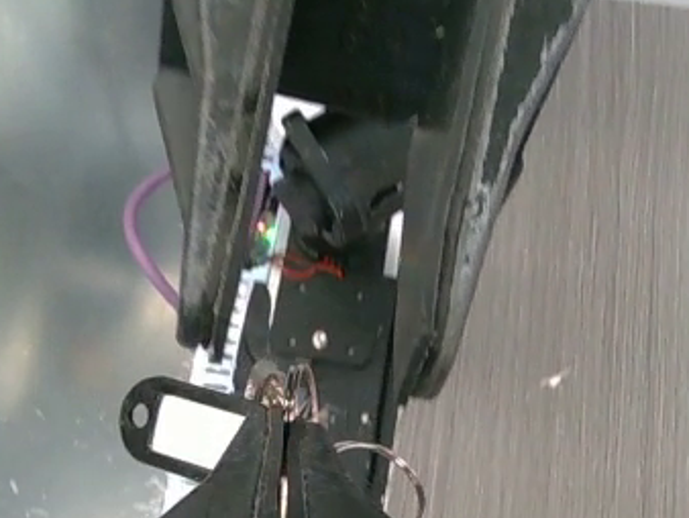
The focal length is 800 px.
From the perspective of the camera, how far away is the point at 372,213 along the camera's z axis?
449 millimetres

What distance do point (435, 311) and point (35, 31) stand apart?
0.602 meters

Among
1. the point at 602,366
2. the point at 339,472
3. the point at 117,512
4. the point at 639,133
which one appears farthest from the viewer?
the point at 639,133

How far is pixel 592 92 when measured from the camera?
0.623 meters

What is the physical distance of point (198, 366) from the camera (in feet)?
1.754

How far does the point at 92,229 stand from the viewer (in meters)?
0.572

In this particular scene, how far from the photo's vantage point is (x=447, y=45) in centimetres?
16.7

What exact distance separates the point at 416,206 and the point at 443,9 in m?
0.043

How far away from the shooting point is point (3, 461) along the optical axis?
1.657 feet

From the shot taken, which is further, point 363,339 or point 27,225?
point 27,225

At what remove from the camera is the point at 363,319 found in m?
0.543

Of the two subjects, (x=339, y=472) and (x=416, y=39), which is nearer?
(x=339, y=472)

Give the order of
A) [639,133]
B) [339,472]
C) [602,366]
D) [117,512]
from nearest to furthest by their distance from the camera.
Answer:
[339,472]
[117,512]
[602,366]
[639,133]

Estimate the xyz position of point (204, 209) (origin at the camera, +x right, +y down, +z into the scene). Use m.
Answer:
(-0.022, -0.008, 0.126)

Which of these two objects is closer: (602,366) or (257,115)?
(257,115)

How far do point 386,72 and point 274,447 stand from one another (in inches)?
3.68

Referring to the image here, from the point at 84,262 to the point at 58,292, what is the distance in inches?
1.13

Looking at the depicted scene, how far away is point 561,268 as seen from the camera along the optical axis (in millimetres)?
567

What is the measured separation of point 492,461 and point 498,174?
0.415 metres

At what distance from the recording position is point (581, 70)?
63.0 cm

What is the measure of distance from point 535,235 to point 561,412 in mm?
128

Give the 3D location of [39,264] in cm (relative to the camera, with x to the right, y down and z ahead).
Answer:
(-21.8, 0.4, 56.1)

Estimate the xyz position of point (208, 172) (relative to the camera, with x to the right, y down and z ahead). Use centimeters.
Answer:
(-2.1, -1.3, 12.6)
